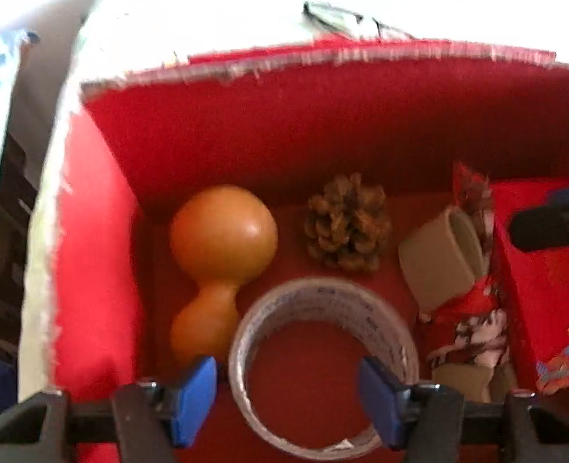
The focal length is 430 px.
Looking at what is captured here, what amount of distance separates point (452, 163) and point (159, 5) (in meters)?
0.31

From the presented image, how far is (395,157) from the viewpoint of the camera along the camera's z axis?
0.22 m

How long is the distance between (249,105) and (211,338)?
107 millimetres

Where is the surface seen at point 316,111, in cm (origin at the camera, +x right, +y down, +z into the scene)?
(1.4, -5.3, 18.7)

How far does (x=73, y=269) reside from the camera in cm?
13.5

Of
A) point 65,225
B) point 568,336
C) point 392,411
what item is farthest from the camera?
point 568,336

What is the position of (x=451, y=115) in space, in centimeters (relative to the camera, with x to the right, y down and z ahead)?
(8.2, -5.9, 19.9)

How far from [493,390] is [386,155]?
5.21 inches

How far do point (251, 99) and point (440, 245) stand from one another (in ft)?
0.39

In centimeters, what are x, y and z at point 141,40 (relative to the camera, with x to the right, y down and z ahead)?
(-12.5, -17.0, 34.2)

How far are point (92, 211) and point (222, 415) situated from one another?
12.4cm

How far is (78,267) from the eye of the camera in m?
0.14

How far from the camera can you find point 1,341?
39.0 cm

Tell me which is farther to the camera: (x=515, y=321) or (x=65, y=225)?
(x=515, y=321)

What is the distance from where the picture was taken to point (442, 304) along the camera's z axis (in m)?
0.21

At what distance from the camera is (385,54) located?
0.16m

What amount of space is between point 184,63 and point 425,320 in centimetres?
16.7

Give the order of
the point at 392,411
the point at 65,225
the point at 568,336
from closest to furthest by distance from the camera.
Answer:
1. the point at 392,411
2. the point at 65,225
3. the point at 568,336

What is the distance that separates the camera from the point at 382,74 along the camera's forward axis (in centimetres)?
17.1

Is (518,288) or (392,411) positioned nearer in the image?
(392,411)

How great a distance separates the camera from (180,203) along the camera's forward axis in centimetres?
23.5

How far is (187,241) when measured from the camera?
20.9cm
